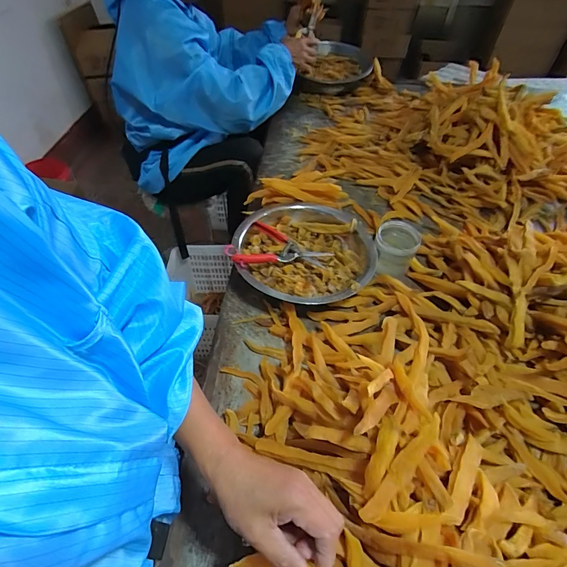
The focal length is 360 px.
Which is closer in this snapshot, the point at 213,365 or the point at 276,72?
the point at 213,365

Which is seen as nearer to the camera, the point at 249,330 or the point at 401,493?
the point at 401,493

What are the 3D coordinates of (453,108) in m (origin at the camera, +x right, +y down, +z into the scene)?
(0.467, -0.480, 1.037)

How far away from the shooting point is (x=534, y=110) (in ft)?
3.336

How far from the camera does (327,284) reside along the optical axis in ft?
2.166

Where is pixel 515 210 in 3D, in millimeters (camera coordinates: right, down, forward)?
(550, -172, 888)

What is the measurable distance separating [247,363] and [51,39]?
8.478 ft

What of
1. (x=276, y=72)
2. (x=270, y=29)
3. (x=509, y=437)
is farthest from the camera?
(x=270, y=29)

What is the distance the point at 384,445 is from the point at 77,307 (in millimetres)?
358

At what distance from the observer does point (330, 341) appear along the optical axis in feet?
2.040

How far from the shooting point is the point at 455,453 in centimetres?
46.6

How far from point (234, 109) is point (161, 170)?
31.2 centimetres

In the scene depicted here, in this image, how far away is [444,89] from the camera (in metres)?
1.122

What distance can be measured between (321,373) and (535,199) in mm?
785

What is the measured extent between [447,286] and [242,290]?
39.8cm

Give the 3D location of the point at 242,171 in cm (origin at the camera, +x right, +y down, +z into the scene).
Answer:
(-12.4, -32.6, 105.5)

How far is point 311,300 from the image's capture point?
622 mm

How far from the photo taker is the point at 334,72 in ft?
4.258

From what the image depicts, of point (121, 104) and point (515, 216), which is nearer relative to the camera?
point (515, 216)

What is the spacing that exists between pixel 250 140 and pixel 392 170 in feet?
1.392

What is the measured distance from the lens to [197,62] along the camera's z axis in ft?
3.052

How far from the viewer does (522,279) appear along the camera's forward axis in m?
0.625

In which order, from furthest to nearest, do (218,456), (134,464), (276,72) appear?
(276,72), (218,456), (134,464)
